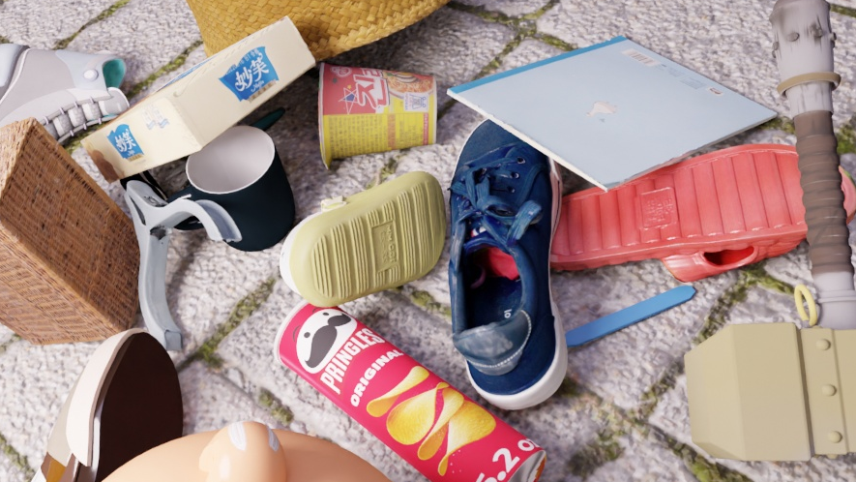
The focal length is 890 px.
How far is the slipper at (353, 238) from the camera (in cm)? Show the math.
Opposite edges: (282, 275), (446, 212)
True size parallel to the image plane ~ 15.0 cm
Size in the image = sqrt((446 - 282)**2 + (275 - 212)**2) = 176 px
Distance = focal length * true size / size in the image = 890 * 15.0 / 176 = 75.9 cm
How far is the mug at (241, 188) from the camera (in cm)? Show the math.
Opposite edges: (190, 155), (285, 236)
True size parallel to the image plane ~ 11.8 cm
Size in the image = sqrt((285 - 190)**2 + (236 - 155)**2) = 125 px
Distance = focal length * true size / size in the image = 890 * 11.8 / 125 = 84.0 cm
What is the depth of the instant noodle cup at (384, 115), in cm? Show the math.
Opposite edges: (318, 115), (436, 115)
True size parallel to the image plane ~ 11.7 cm
Size in the image = 436 - 318 = 118 px
Distance = focal length * true size / size in the image = 890 * 11.7 / 118 = 88.2 cm
